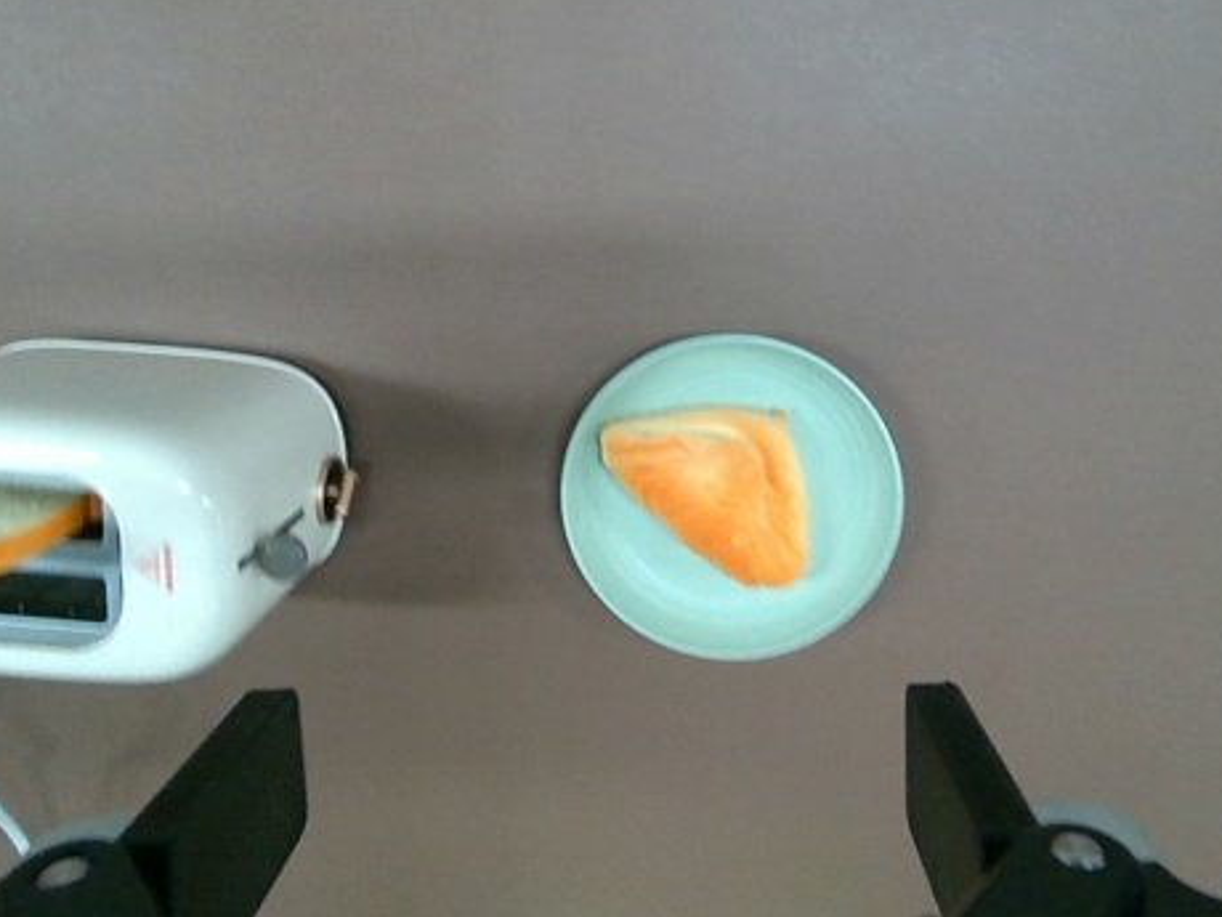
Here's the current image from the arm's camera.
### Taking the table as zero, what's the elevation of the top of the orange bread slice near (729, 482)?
about 49mm

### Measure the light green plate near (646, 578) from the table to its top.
about 17mm

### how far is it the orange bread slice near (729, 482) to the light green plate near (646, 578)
about 98mm

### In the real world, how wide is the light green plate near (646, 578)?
about 201mm

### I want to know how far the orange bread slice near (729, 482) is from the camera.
about 574mm

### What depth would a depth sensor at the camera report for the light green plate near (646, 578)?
about 627mm

